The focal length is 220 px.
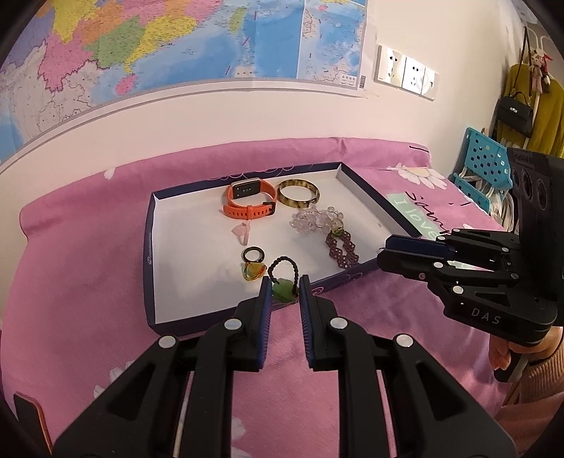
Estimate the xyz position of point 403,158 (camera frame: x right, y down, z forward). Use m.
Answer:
(0.322, -0.187, 0.500)

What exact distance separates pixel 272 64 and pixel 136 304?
1.239 feet

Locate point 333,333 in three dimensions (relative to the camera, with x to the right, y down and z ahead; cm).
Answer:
(1.9, 4.1, 7.4)

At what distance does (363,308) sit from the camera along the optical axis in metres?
0.190

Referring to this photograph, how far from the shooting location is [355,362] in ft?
0.186

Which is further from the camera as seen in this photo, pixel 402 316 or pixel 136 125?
pixel 136 125

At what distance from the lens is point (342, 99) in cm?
36.4

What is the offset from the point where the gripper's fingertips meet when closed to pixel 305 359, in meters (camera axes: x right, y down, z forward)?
(0.017, 0.072, 0.021)

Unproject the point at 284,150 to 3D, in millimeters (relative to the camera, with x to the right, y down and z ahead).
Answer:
(1, -137, 372)

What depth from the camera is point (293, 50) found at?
0.885 feet

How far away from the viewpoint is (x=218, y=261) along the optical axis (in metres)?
0.215

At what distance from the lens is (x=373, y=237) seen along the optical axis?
0.262m

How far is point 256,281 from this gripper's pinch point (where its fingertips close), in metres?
0.079

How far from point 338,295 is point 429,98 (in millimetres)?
590

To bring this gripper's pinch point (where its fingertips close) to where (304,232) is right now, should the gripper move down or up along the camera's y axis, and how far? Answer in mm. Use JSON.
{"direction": "up", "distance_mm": 28}

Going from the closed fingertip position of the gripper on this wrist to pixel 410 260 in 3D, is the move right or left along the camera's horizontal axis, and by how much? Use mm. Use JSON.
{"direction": "right", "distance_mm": 91}

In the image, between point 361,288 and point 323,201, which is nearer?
point 361,288

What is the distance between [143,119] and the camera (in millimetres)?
256

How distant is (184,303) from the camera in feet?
0.573

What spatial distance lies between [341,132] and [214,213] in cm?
31.4

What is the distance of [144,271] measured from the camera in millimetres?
161

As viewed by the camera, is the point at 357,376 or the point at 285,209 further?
the point at 285,209

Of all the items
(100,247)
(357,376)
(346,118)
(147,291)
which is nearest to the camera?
(357,376)

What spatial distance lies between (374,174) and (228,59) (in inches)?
13.15

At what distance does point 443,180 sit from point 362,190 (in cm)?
31.2

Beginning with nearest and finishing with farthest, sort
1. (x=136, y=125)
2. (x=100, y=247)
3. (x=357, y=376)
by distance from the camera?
(x=357, y=376) → (x=100, y=247) → (x=136, y=125)

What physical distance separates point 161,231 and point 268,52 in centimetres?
31.0
